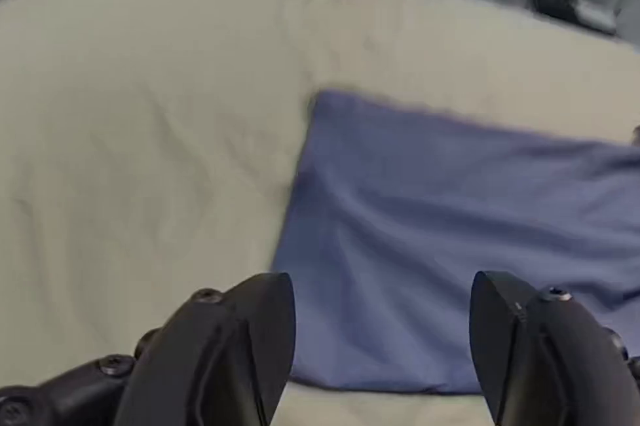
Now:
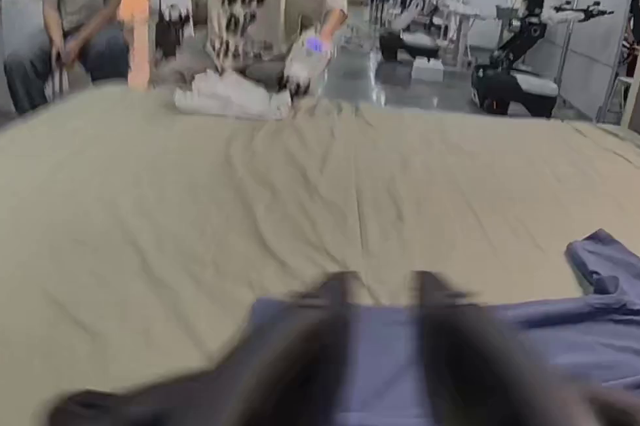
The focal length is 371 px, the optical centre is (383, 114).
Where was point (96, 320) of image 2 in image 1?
[80, 198]
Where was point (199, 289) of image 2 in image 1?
[233, 161]
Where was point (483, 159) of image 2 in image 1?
[568, 65]
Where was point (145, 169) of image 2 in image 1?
[177, 23]
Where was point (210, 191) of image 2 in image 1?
[257, 48]
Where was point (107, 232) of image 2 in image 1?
[117, 86]
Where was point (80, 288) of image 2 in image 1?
[67, 153]
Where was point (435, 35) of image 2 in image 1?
out of view
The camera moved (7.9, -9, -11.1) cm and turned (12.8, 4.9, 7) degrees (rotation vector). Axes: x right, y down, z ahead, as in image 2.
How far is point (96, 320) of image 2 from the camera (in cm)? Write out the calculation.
Match in image 1: (80, 198)
Lens distortion: too large to triangulate
Depth ≈ 28.7 cm
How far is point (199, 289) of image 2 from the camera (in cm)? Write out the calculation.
Match in image 1: (233, 161)
Lens distortion: too large to triangulate
Depth ≈ 37.8 cm
